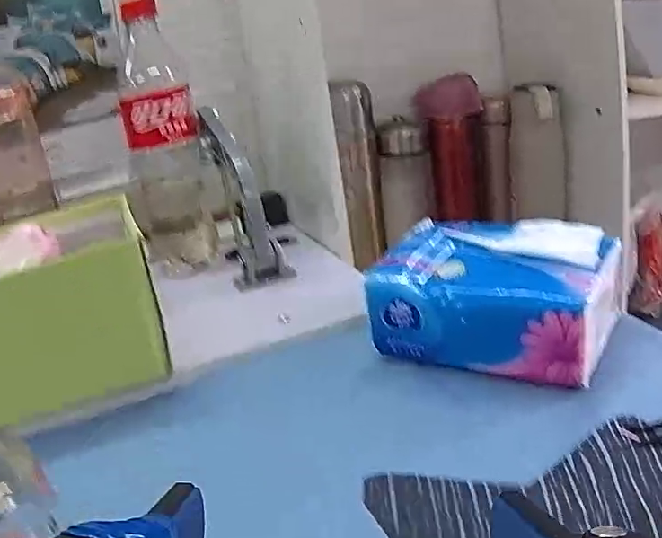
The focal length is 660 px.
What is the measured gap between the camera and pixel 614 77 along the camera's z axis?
632 millimetres

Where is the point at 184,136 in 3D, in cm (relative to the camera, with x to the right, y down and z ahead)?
(-12.0, -11.1, 53.9)

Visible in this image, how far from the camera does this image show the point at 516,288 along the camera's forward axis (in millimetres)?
349

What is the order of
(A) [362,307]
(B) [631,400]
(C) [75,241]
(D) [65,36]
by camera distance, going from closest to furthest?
1. (B) [631,400]
2. (A) [362,307]
3. (C) [75,241]
4. (D) [65,36]

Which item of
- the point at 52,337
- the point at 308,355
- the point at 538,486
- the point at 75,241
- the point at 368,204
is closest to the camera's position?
the point at 538,486

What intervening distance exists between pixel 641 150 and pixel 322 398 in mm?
765

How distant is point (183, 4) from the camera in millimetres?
646

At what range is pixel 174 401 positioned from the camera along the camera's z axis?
39.6cm

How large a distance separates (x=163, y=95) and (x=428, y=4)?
14.77 inches

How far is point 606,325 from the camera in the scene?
37.6cm

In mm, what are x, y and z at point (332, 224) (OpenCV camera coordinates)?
(1, -38, 562)

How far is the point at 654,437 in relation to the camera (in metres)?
0.29

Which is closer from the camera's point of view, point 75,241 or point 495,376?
point 495,376

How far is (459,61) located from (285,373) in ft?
1.71

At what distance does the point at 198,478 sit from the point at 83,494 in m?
0.06

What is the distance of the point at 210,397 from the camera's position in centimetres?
39.3

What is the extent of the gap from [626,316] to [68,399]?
36.0cm

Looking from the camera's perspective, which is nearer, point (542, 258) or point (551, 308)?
point (551, 308)

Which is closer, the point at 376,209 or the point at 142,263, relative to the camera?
the point at 142,263

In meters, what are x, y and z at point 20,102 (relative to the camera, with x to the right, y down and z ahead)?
(-0.256, -0.142, 0.501)

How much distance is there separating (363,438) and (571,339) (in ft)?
0.40

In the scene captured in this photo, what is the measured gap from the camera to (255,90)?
0.67m

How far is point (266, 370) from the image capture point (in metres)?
0.41
